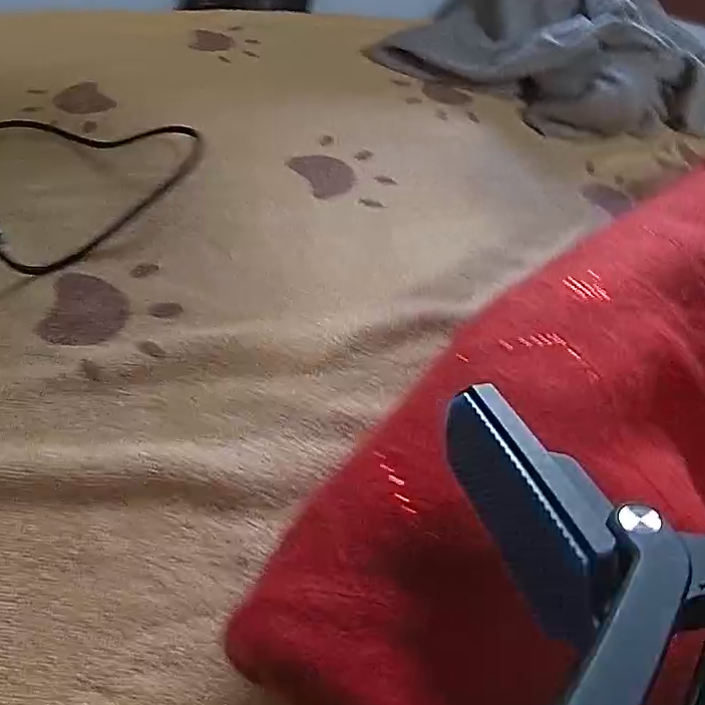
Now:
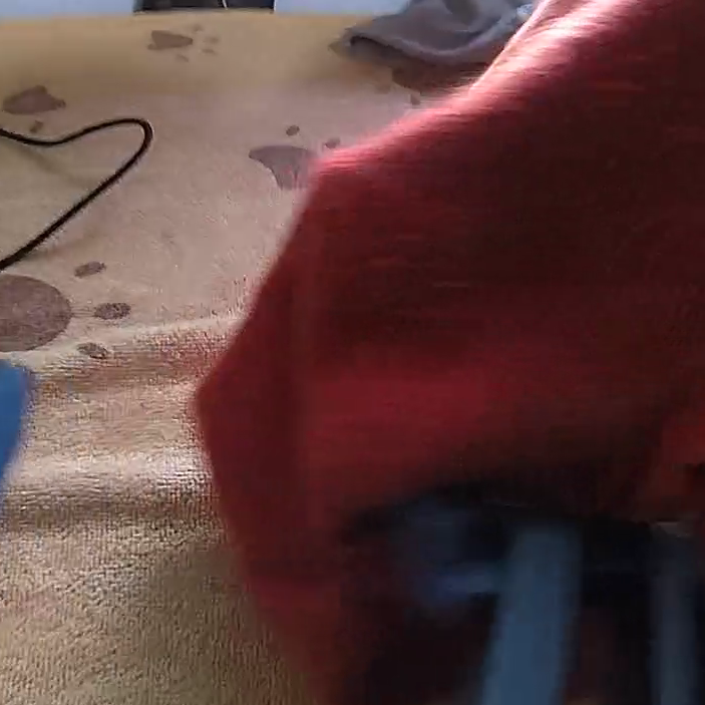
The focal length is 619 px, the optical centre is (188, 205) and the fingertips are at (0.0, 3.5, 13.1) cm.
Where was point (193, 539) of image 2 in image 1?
[234, 516]
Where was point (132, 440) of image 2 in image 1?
[185, 430]
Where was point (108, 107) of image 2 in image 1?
[157, 111]
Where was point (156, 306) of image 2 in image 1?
[206, 308]
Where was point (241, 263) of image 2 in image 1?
[280, 270]
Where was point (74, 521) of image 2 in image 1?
[136, 498]
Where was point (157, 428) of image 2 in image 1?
[207, 420]
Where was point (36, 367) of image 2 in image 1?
[101, 362]
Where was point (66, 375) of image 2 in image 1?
[128, 370]
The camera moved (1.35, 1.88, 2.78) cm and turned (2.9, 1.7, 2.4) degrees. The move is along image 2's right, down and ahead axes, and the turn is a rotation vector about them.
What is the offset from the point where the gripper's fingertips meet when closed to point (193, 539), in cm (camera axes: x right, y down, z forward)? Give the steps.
Same point in image 1: (234, 516)
Lens distortion: too large to triangulate
Depth: about 15.5 cm
Right of the camera: about 0.1 cm
Down from the camera: about 9.3 cm
From the fingertips = (right, down, depth) - fingertips = (0.1, 9.3, 15.5) - (0.0, 3.5, 13.1) = (0.1, 5.8, 2.4) cm
Is that point where the fingertips would close? no
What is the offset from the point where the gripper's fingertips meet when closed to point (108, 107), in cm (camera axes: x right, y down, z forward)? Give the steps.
Same point in image 1: (157, 111)
Lens distortion: small
Without the rotation = (157, 111) rotated by (-2.9, -1.7, -2.4) degrees = (136, 144)
Disparity in y = 144 - 107 = 37 px
Pixels from centre = 144 - 205 = -61 px
Depth = (focal length * move down - pixels from centre * move ahead) / disparity = (619 * 1.88 - (-61) * 2.78) / 37 = (1163.72 - (-169.58)) / 37 = 1333.3 / 37 = 36.0 cm
Right of the camera = (x - centre x) * depth / focal length = (108 - 188) * 36.0 / 619 = -4.7 cm
Down from the camera = (y - centre y) * depth / focal length = (107 - 205) * 36.0 / 619 = -5.7 cm
From the fingertips = (right, down, depth) - fingertips = (-4.7, -5.7, 36.0) - (0.0, 3.5, 13.1) = (-4.7, -9.2, 22.9) cm
Is that point where the fingertips would close? no
